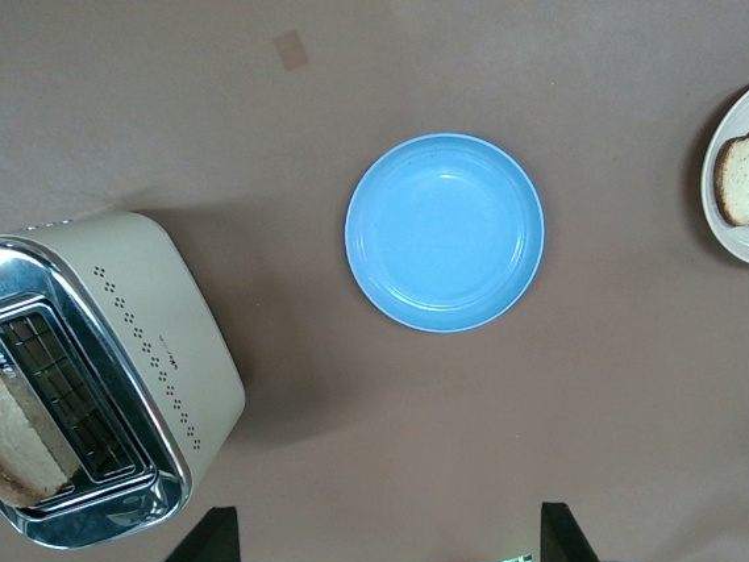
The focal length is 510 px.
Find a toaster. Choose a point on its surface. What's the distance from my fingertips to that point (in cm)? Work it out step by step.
Where the fingertips would meet: at (393, 514), depth: about 16.4 cm
Toaster: at (119, 342), depth: about 37.1 cm
Ahead = object depth - fingertip depth = 37.1 - 16.4 = 20.7 cm
Right of the fingertips: about -21.4 cm
Down from the fingertips: about -4.7 cm
Total distance = sqrt(ahead^2 + right^2 + down^2) = sqrt(20.7^2 + (-21.4)^2 + (-4.7)^2) = 30.1 cm
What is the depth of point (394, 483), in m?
0.624
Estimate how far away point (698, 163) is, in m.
0.521
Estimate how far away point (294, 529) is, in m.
0.638
